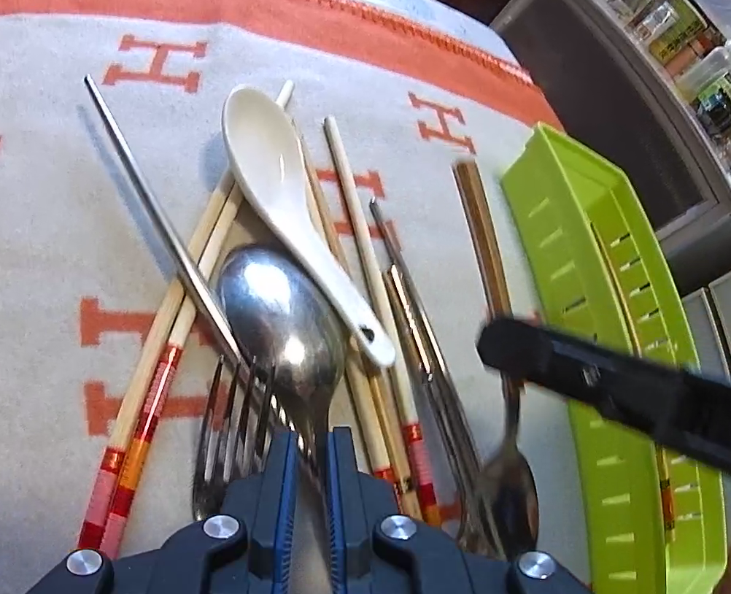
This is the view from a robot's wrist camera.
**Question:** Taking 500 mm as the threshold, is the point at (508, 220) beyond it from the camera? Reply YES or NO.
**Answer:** NO.

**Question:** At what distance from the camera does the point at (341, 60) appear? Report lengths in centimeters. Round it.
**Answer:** 25 cm.

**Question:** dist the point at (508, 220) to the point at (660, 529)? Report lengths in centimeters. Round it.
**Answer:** 19 cm.

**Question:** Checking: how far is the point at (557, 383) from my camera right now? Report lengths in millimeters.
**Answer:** 121 mm.

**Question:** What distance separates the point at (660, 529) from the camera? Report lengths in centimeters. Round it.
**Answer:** 15 cm.

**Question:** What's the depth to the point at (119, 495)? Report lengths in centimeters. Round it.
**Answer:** 10 cm.

